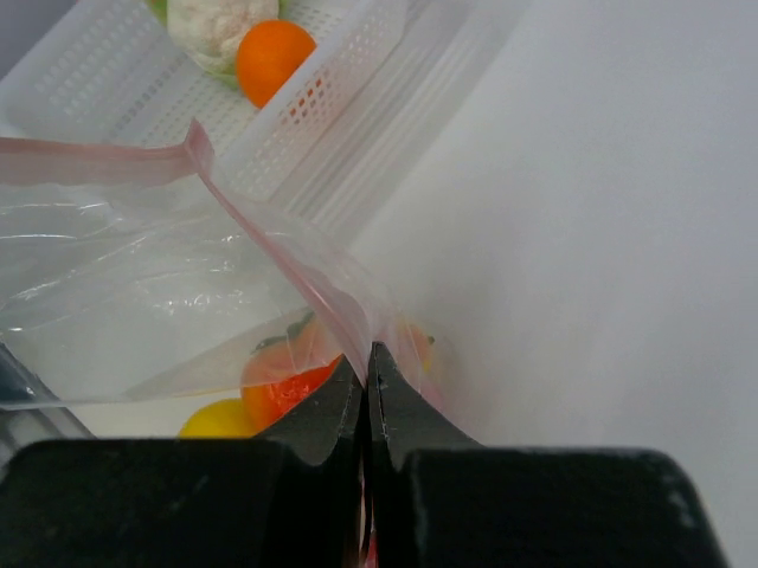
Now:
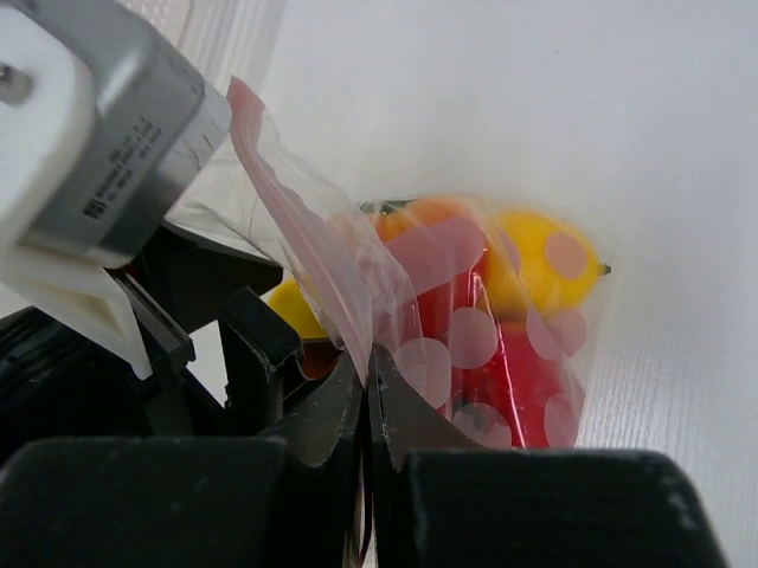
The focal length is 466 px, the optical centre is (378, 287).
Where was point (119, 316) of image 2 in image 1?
moved
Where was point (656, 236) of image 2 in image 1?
out of view
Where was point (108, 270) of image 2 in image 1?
moved
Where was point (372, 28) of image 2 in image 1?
[563, 115]
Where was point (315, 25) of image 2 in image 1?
[511, 94]
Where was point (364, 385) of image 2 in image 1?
on the gripper
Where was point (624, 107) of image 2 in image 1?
out of view
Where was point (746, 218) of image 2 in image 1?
out of view
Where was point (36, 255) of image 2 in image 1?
moved
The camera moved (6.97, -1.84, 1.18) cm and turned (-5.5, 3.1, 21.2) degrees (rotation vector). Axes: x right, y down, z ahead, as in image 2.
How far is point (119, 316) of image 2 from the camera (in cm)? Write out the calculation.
In image 1: it moved, so can't triangulate
Depth ≈ 10.5 cm
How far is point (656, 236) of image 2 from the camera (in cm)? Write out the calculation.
In image 1: out of view, so can't triangulate
Depth ≈ 28.0 cm
